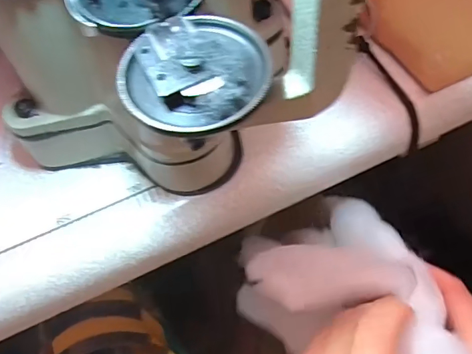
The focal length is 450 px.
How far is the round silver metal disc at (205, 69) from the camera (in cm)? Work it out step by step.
Edge pixels: (116, 74), (272, 74)
Real size ≈ 6.0 cm
Size in the image = 272 - 116 = 156 px
Depth = focal length · real size / size in the image = 450 · 6.0 / 156 = 17.3 cm
